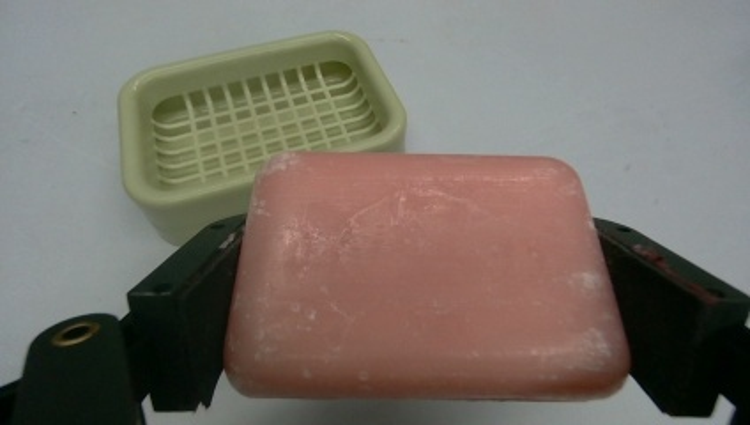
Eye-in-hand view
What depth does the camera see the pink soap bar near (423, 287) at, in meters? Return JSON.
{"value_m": 0.064}
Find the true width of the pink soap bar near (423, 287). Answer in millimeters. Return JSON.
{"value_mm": 43}
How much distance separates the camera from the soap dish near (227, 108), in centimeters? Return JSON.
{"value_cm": 19.8}
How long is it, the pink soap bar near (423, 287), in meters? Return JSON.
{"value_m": 0.065}
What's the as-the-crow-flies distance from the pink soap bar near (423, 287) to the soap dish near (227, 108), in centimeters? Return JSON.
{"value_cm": 17.2}
